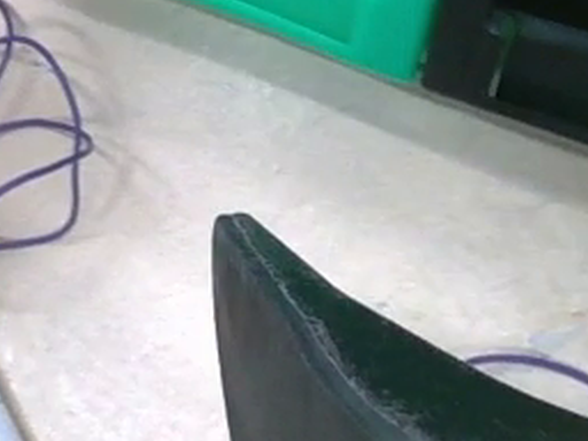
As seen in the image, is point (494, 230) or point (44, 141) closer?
point (494, 230)

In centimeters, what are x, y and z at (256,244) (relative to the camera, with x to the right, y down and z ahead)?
(-0.5, 0.3, 12.9)

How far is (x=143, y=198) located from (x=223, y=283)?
0.143m

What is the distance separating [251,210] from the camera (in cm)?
27.2

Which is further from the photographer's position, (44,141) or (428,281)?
(44,141)

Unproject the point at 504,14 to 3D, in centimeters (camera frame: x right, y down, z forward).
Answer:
(4.1, -4.1, 20.9)

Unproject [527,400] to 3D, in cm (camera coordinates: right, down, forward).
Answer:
(1.8, 1.4, 8.8)

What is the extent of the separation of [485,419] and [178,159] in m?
0.205

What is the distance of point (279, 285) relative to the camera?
0.113 metres

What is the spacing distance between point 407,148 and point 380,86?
17 millimetres

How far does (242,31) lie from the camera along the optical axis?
0.272m

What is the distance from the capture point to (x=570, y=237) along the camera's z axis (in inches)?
10.04

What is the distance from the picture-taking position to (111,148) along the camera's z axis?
0.281 m

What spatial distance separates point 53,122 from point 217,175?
5.2 centimetres

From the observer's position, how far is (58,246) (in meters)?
0.285

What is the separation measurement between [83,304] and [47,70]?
69 mm

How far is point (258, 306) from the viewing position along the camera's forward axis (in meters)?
0.113

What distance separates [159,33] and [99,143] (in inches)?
1.41

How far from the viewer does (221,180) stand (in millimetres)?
274

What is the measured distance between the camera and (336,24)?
23.0 centimetres
